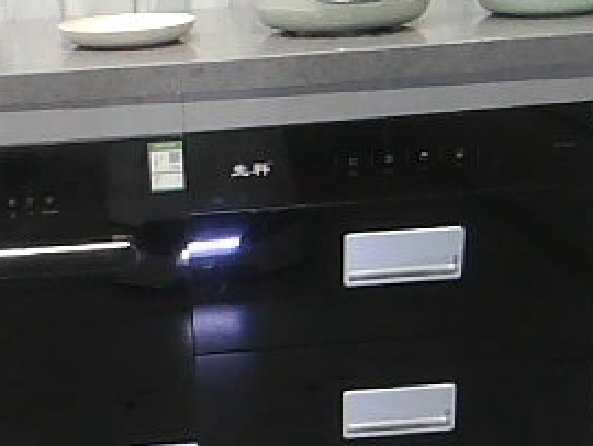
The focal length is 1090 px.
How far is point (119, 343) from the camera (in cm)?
150.8
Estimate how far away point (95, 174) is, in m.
1.414
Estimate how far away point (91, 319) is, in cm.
148.9
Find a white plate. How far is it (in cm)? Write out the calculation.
Location: (130, 29)
Edges: (60, 30), (189, 30)
Size in the image = 189 - 60 = 129 px
True size ≈ 17.8 cm
Depth = focal length · true size / size in the image = 1090 · 17.8 / 129 = 150.4 cm
